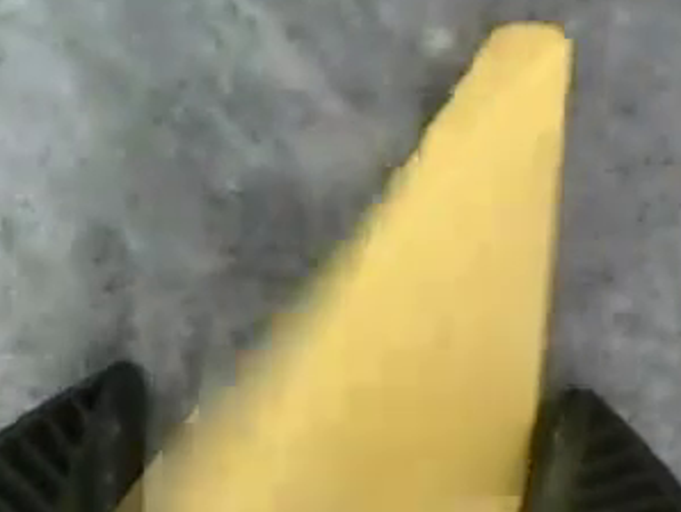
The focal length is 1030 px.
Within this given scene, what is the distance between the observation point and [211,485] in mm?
117

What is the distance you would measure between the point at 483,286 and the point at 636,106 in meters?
0.025

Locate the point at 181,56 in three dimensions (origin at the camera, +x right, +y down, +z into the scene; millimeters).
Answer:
(-16, -21, 105)

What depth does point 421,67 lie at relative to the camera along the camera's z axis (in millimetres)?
108

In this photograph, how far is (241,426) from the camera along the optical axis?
11.7 centimetres

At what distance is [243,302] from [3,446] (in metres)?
0.030

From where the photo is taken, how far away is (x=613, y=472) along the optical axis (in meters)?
0.109

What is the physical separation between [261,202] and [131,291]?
0.018 meters

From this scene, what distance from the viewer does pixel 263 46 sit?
0.346 feet

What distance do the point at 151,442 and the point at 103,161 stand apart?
0.034m

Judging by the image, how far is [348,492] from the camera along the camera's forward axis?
11.6cm

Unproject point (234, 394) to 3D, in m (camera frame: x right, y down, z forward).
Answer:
(-0.012, 0.016, 0.118)

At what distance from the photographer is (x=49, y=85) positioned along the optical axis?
0.343 ft

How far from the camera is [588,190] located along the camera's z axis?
0.115 metres
